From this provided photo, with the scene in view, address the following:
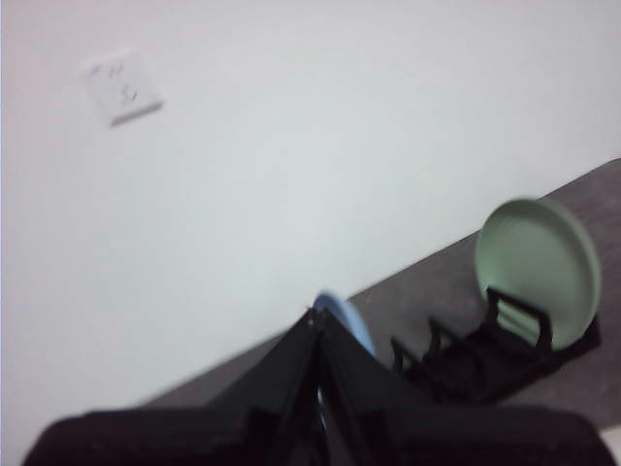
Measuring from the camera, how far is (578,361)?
0.539 metres

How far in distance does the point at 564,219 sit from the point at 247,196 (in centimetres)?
48.9

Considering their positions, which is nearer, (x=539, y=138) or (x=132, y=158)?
(x=132, y=158)

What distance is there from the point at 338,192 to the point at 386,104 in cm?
18.8

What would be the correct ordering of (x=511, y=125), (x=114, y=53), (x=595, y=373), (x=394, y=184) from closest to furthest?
(x=595, y=373) → (x=114, y=53) → (x=394, y=184) → (x=511, y=125)

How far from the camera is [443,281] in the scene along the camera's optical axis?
80.1cm

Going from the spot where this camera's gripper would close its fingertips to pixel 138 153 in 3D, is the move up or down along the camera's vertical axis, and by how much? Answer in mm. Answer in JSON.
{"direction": "up", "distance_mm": 155}

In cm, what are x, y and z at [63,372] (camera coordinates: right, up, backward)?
(-42.1, -23.0, -73.3)

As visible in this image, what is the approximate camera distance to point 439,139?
87.5 centimetres

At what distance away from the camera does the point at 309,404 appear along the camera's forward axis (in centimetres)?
10.9

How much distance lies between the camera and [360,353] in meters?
0.101

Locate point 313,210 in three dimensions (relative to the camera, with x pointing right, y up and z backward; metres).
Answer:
(-0.007, 0.044, -0.820)

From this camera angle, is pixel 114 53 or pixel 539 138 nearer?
pixel 114 53

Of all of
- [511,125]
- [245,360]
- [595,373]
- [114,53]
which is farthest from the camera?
[511,125]

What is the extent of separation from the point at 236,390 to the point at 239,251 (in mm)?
715

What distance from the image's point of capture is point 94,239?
0.710 meters

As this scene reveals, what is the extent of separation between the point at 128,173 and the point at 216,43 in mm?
253

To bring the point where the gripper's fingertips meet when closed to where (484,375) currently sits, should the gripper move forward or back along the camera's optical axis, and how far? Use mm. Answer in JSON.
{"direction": "forward", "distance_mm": 414}

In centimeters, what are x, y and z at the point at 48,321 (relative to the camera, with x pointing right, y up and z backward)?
(-43.3, -14.2, -71.2)

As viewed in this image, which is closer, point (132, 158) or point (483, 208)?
point (132, 158)

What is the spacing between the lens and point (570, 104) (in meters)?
0.964

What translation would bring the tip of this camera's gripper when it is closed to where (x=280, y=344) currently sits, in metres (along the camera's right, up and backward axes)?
(-0.009, 0.000, 0.026)

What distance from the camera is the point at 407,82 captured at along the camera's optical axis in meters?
0.831

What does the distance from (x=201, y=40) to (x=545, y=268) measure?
610 mm

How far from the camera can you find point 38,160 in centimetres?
66.7

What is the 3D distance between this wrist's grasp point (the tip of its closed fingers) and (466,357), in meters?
0.524

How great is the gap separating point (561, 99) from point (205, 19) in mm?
747
